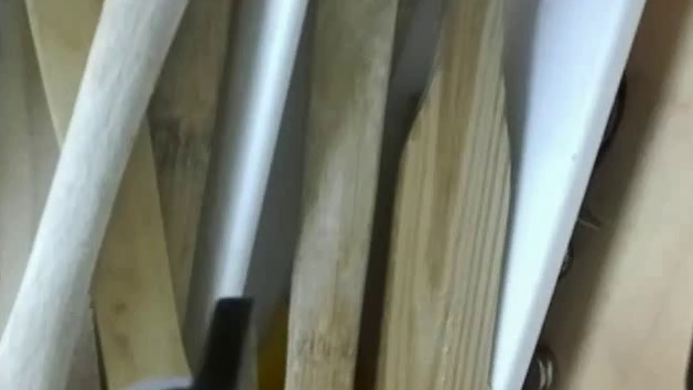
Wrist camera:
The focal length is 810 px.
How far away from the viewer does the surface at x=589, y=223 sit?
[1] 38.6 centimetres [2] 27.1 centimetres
2
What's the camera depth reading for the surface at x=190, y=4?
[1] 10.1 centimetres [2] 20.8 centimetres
2
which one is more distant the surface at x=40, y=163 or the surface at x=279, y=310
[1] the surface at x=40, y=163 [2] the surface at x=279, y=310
2
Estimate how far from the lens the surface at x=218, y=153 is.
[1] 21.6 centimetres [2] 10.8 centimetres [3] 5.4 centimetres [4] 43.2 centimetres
1
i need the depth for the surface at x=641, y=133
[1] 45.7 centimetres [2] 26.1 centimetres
2
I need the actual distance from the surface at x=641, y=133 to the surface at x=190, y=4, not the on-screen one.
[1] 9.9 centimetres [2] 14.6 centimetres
2
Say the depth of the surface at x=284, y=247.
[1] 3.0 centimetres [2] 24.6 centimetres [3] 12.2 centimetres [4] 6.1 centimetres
2
